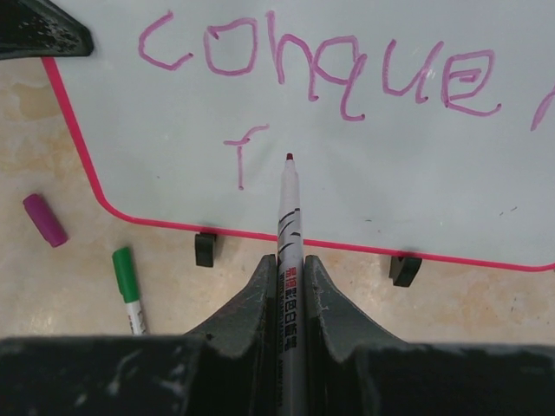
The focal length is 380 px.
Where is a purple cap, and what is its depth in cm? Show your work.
Location: (40, 212)
Edges: (29, 196), (60, 244)
Size in the image = √((60 − 29)² + (244 − 196)²) = 57 px
Real size ≈ 4.2 cm
Depth = focal length × real size ÷ size in the image = 380 × 4.2 ÷ 57 = 28.0 cm
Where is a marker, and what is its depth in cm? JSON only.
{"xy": [290, 262], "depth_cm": 12.6}
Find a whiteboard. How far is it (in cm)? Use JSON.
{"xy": [466, 114], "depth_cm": 18.8}
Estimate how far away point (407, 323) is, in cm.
30.9
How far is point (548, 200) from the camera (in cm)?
23.2
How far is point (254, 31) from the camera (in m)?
0.162
